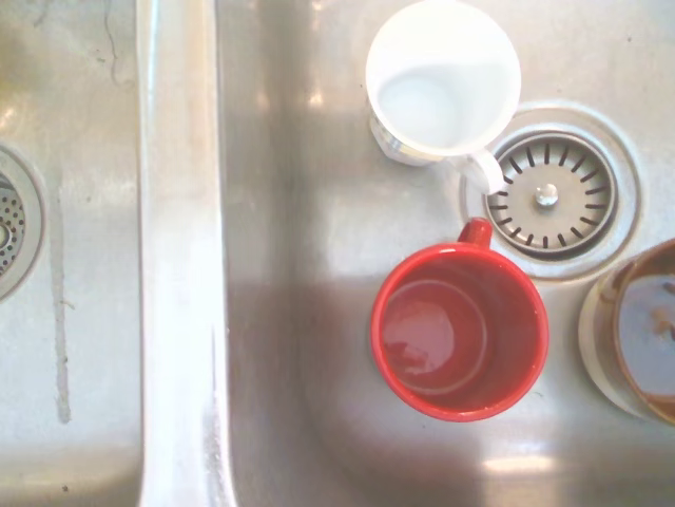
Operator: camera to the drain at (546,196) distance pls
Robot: Approx. 41.7 centimetres
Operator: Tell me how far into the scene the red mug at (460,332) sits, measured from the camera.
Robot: Approx. 40.6 centimetres
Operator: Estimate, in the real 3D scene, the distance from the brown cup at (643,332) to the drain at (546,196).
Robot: Approx. 10.3 centimetres
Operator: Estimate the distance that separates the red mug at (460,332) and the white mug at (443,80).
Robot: Approx. 16.0 centimetres
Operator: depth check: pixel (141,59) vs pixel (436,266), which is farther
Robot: Pixel (436,266)
